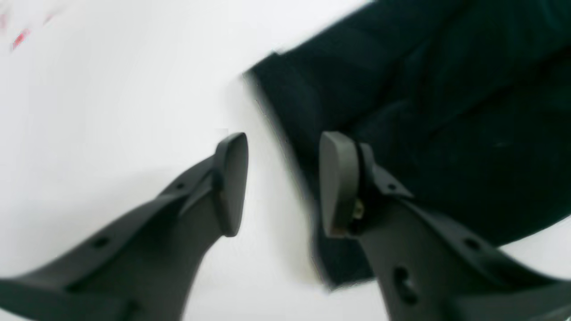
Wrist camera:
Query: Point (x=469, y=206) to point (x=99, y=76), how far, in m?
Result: roughly 0.285 metres
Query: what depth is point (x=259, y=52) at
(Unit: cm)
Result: Its depth is about 16.6 centimetres.
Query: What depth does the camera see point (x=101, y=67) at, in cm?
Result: Somewhere near 18.6 centimetres.
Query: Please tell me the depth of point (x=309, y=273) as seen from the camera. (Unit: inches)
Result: The depth is 7.5 inches.
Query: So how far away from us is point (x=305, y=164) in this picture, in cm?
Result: The depth is 17.4 centimetres.
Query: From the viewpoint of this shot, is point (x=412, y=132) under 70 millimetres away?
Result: No
